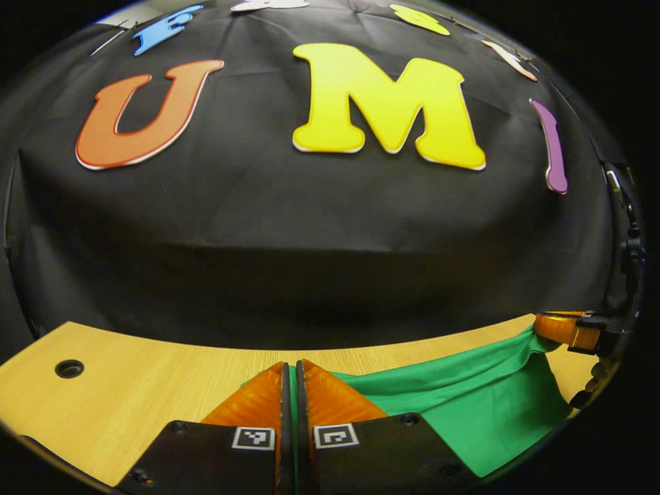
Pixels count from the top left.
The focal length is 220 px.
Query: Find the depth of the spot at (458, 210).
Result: 37.0 centimeters
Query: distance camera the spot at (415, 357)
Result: 29.2 centimeters
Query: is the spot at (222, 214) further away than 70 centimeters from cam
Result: No
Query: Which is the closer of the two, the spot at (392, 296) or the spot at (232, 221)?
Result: The spot at (232, 221)
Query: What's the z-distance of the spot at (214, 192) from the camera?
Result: 28.8 centimeters
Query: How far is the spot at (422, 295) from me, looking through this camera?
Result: 39.9 centimeters
